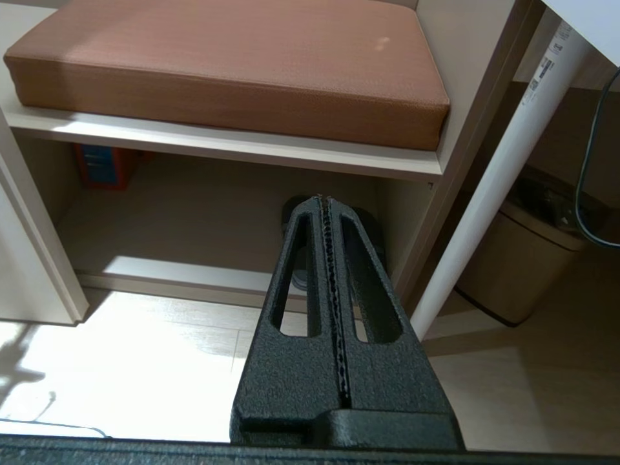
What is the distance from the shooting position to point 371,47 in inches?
27.99

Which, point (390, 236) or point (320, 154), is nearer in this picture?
point (320, 154)

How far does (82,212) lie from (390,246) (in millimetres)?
727

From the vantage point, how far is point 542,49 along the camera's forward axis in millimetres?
506

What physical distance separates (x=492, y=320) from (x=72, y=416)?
898 mm

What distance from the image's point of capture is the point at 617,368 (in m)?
0.945

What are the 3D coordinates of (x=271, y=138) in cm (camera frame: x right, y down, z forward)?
(-6.3, -14.7, 65.4)

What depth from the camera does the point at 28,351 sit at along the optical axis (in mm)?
781

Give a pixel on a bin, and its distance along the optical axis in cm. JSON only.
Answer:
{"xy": [518, 258], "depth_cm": 86.7}

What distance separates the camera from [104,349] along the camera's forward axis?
810 millimetres

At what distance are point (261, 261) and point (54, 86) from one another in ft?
1.704

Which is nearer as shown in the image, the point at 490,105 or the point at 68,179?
the point at 490,105

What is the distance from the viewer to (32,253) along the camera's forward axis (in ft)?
2.209

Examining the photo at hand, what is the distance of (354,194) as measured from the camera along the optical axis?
1102mm

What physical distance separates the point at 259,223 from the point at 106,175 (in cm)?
39.7

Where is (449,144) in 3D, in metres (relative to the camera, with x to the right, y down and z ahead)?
(0.202, -0.128, 0.626)

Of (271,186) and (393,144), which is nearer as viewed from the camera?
(393,144)

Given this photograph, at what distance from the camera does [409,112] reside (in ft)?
2.054
